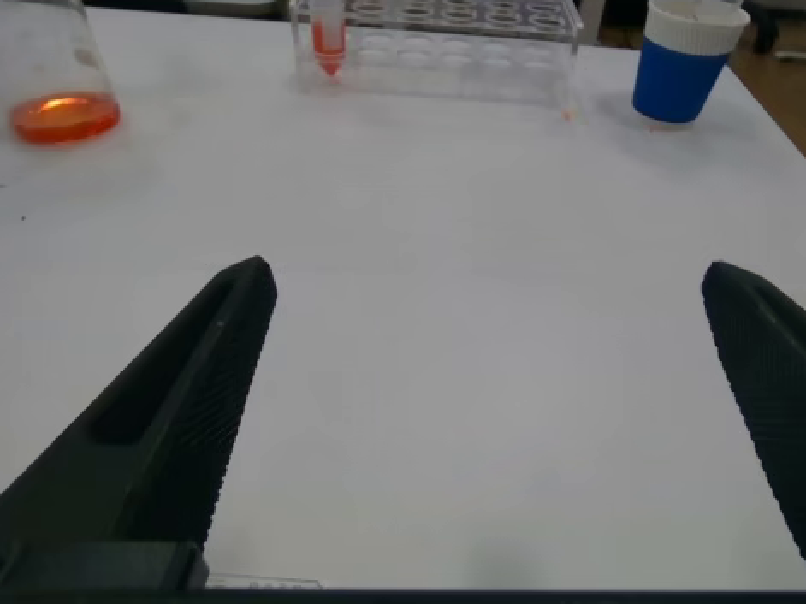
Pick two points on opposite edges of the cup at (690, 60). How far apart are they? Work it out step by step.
Physical size ≈ 6.4 cm
Edges: (642, 52), (723, 66)
Size in pixels = √((723 - 642)² + (66 - 52)²) = 82 px
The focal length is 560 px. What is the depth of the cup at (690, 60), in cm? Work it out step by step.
Distance from the camera = focal length × physical size / size in pixels = 560 × 6.4 / 82 = 43.7 cm
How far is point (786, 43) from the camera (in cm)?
287.7
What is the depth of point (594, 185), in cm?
41.3
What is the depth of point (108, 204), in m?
0.36
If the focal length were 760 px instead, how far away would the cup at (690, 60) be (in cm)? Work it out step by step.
Distance from the camera = focal length × physical size / size in pixels = 760 × 6.4 / 82 = 59.3 cm
